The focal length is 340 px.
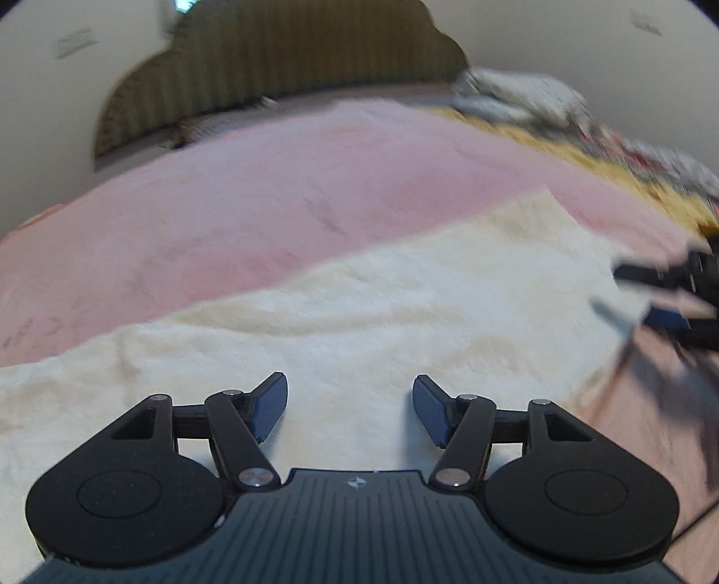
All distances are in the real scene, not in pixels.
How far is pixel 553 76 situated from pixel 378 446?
2047 mm

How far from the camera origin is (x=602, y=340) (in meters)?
0.179

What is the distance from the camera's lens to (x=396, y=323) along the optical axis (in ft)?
0.649

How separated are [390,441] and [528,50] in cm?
212.8

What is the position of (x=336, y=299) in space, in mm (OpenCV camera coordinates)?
(-12, -1, 212)

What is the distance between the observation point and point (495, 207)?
30.3 cm

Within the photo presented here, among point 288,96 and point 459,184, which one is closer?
point 459,184

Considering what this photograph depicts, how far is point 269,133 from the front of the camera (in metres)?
0.558

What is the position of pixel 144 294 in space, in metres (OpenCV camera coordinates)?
(-0.179, -0.005, 0.243)

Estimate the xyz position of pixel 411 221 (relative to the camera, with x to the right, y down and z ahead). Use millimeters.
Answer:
(51, -73, 299)

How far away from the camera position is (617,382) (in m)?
0.157

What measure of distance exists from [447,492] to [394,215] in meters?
0.278

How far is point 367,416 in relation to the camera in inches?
6.08

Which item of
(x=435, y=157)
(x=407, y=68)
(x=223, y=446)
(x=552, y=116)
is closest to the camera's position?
(x=223, y=446)

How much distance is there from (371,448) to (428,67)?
197.5 centimetres

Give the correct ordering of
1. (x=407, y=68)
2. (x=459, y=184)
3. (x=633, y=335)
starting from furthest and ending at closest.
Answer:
(x=407, y=68) > (x=459, y=184) > (x=633, y=335)

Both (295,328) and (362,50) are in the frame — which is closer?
(295,328)

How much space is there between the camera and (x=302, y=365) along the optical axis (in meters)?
0.175

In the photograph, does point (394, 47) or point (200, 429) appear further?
point (394, 47)

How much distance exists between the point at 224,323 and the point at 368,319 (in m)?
0.090

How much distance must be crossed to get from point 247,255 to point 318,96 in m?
1.338

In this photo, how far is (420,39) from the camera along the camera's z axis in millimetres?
1377

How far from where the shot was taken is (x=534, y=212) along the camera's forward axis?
29.9cm
